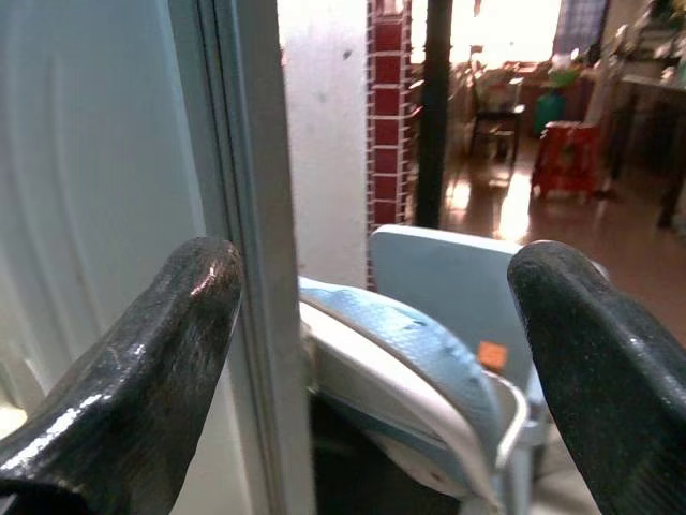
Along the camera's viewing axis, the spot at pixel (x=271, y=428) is 266 mm out.
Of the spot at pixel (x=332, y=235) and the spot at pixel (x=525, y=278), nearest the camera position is the spot at pixel (x=525, y=278).
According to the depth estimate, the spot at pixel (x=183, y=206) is 206 mm from the camera.
